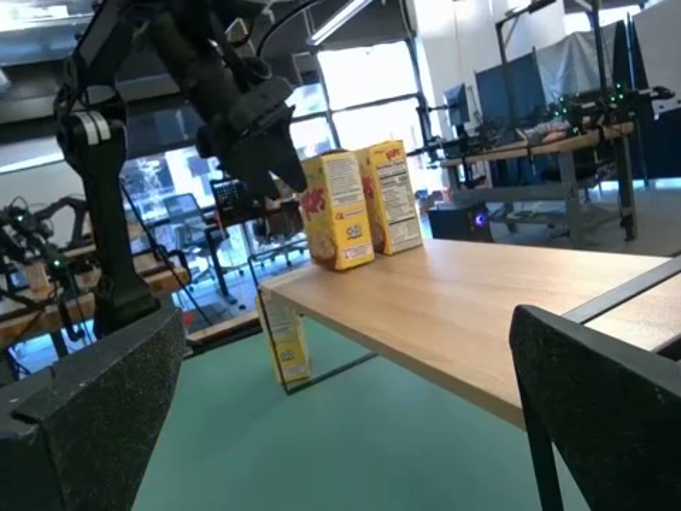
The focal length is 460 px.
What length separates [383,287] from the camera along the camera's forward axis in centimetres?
42.5

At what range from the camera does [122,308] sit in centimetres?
67.9

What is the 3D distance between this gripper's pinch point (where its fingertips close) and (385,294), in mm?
294

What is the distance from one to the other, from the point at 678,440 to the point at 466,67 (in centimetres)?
536.1

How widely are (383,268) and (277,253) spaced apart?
428.7cm

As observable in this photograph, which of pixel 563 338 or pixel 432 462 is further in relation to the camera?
pixel 432 462

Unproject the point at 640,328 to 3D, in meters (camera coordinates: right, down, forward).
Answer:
(0.156, 0.038, 0.247)

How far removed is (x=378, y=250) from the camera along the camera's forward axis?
547mm

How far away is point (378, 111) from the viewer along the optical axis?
515.5 cm

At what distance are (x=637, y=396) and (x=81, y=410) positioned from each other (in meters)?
0.085

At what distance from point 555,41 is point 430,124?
1394 mm

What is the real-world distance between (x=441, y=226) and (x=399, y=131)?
5.986 ft

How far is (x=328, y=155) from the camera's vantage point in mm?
487

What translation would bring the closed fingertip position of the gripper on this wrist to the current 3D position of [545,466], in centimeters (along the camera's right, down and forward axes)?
(7.9, 6.7, 8.2)

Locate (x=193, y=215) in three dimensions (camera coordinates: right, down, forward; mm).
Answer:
(-1535, -422, 4741)

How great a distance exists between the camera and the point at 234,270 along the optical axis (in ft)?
16.015

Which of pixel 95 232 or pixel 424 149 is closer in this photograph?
pixel 95 232

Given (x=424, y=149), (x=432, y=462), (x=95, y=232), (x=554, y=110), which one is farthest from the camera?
(x=424, y=149)

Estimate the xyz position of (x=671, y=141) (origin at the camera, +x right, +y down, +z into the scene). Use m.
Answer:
(3.748, -1.294, 5.392)

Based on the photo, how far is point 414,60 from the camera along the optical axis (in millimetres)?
5039

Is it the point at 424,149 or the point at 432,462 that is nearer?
the point at 432,462

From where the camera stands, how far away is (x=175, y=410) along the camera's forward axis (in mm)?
600

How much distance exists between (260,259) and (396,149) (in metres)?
4.289

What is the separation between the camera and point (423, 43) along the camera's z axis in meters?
4.895

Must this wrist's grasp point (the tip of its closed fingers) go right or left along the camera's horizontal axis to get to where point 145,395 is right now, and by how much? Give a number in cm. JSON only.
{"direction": "left", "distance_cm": 4.1}

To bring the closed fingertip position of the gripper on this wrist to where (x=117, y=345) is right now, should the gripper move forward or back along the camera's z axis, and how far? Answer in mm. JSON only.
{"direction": "back", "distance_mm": 28}

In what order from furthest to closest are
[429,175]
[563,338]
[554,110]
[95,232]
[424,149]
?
[429,175] → [424,149] → [554,110] → [95,232] → [563,338]
